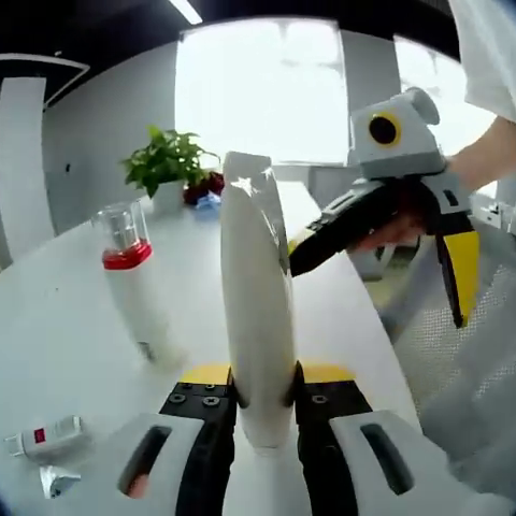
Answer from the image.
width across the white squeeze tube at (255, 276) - 0.023 metres
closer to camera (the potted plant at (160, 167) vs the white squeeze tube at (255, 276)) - the white squeeze tube
